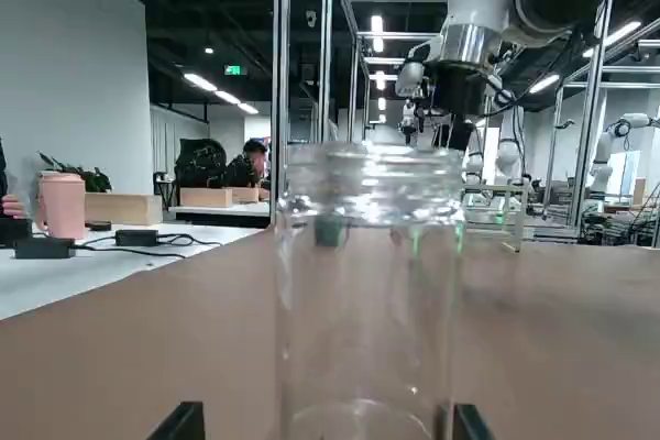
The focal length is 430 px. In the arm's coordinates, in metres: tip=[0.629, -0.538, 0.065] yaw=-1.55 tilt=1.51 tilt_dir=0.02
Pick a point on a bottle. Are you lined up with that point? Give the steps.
Bottle: at (370, 222)
Going straight down, the gripper lands: below the image
Gap right in the image ≈ 0.010 m
Gap up in the image ≈ -0.038 m (as if seen from straight overhead; perspective puts the point's pixel above the landing spot)
Image right, in the arm's axes = (cos(yaw), sin(yaw)) = (cos(-1.55), sin(-1.55)) = (0.021, -1.000)
Image up, in the arm's axes = (-sin(yaw), cos(yaw)) = (1.000, 0.021)
Move = gap right × image right + gap up × image up = 0.010 × (0.021, -1.000) + (-0.038) × (1.000, 0.021) = (-0.038, -0.011) m
New position = tip + move = (0.629, -0.538) + (-0.038, -0.011) = (0.591, -0.549) m
Distance to move = √((-0.038)² + (-0.011)²) = 0.040 m
Lined up (within 0.02 m)? 0.040 ≥ 0.02, so no
